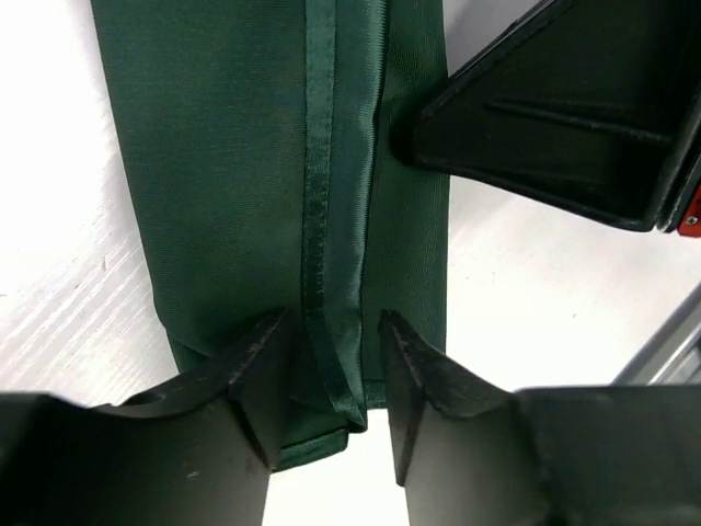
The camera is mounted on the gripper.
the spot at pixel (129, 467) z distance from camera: 2 inches
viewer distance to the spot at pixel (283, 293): 5 inches
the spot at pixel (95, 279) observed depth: 5 inches
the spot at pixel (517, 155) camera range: 5 inches
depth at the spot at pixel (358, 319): 6 inches
